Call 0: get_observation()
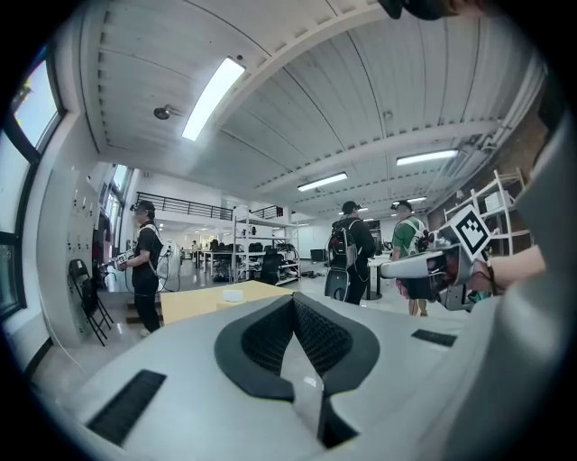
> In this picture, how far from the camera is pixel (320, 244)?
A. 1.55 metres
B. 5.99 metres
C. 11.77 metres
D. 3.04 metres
B
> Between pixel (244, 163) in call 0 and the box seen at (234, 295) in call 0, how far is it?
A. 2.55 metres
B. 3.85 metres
A
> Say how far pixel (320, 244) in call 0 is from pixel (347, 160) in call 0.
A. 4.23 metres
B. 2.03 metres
A
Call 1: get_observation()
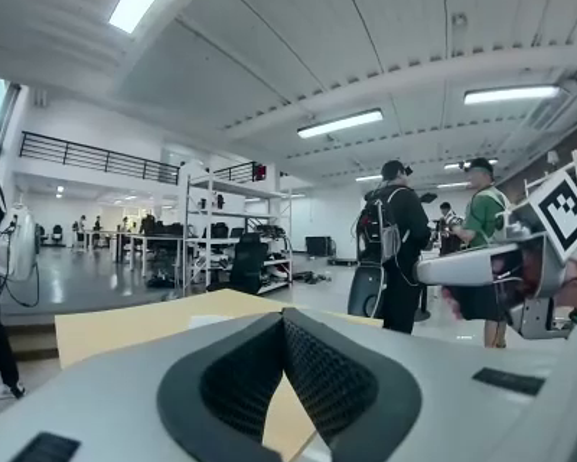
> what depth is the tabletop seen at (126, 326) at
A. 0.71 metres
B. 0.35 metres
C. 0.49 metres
A
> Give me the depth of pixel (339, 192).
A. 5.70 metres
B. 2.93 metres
A
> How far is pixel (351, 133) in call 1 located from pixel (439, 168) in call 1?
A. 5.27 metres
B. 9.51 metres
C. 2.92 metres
C
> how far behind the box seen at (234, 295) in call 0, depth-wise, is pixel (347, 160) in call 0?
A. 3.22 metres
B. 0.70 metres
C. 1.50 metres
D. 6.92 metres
C
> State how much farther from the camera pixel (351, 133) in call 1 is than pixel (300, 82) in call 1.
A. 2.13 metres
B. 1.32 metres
B
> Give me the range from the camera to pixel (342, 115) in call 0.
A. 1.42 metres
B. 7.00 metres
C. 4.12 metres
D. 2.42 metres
A
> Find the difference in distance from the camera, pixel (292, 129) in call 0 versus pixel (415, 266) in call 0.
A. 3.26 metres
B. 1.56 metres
B
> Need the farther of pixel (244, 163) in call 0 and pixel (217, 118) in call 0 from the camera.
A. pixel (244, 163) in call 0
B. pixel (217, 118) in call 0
A
